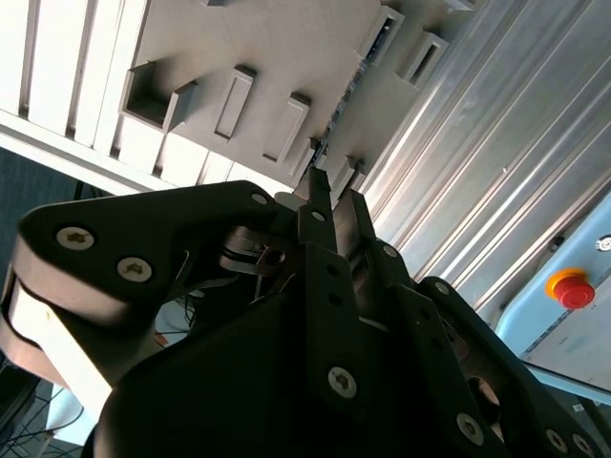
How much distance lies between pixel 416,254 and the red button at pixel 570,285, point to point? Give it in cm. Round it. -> roughly 13 cm
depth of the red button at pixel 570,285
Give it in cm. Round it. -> roughly 33 cm
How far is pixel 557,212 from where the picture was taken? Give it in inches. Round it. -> roughly 14 in
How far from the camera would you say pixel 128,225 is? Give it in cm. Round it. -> roughly 8 cm
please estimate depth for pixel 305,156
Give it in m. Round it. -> roughly 0.30 m
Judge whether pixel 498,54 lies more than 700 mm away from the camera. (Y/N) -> N
